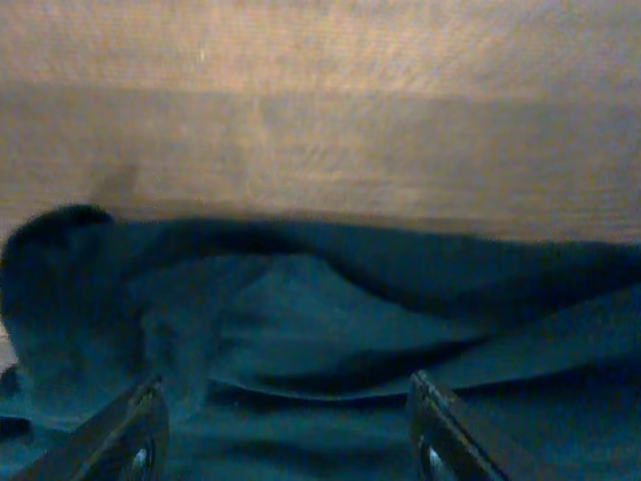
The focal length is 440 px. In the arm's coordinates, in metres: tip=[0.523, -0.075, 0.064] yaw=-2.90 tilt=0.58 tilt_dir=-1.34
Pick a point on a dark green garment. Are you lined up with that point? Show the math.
Dark green garment: at (285, 315)
Going straight down, the gripper lands at: (287, 354)
Offset right in the picture ≈ -0.001 m
Offset up in the picture ≈ 0.015 m
Picture right, in the arm's axes = (cos(yaw), sin(yaw)) = (cos(-2.90), sin(-2.90)) = (-0.971, -0.239)
Picture up, in the arm's axes = (-sin(yaw), cos(yaw)) = (0.239, -0.971)
Move = offset right · picture right + offset up · picture up = -0.001 · (-0.971, -0.239) + 0.015 · (0.239, -0.971) = (0.005, -0.014) m
Goal = tip + move = (0.523, -0.075) + (0.005, -0.014) = (0.528, -0.089) m
Distance to move = √(0.005² + (-0.014)²) = 0.015 m
Lined up (within 0.02 m)? 0.015 < 0.02, so yes
